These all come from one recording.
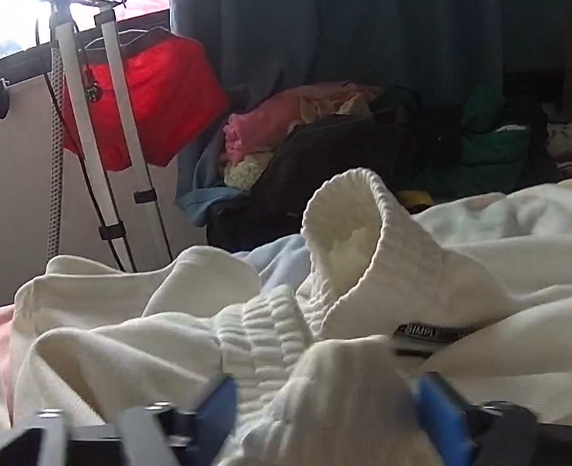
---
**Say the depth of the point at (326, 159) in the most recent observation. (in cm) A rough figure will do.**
86 centimeters

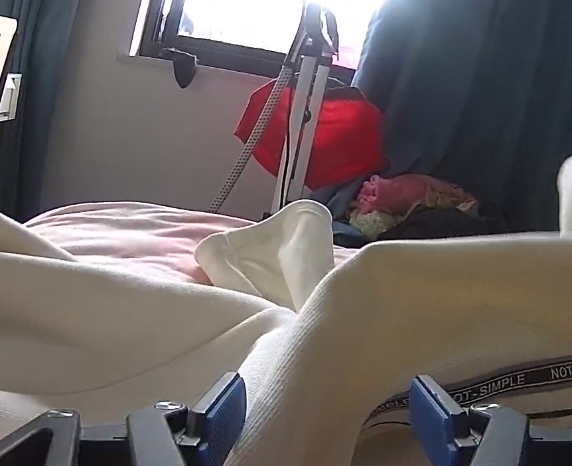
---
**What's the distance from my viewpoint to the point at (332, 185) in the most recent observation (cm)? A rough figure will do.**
139 centimeters

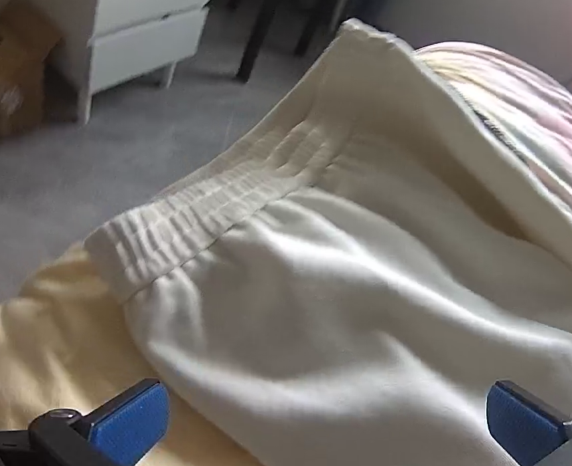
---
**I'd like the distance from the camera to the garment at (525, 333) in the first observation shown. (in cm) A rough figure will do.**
21 centimeters

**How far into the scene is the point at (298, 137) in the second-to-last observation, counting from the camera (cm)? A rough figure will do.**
112 centimeters

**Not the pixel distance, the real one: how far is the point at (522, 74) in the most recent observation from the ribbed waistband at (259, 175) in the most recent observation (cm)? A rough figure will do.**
51 centimeters

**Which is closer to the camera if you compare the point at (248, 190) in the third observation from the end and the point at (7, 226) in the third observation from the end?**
the point at (248, 190) in the third observation from the end

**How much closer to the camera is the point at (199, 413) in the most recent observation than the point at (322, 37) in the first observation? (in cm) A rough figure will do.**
99 centimeters

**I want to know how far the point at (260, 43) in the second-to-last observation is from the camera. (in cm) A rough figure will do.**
170 centimeters

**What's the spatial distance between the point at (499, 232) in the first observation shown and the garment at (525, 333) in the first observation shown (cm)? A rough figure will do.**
19 centimeters

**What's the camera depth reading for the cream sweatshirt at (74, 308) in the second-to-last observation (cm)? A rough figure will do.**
26 centimeters

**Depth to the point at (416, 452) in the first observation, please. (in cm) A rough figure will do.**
13 centimeters

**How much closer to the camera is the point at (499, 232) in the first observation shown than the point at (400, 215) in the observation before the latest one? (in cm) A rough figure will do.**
99 centimeters

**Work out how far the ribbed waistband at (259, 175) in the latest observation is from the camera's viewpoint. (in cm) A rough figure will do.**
37 centimeters

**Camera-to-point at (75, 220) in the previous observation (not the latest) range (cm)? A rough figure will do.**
55 centimeters

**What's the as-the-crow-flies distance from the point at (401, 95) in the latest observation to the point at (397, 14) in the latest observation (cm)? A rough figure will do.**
164 centimeters

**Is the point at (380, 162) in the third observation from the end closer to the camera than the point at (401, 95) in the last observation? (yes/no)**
no

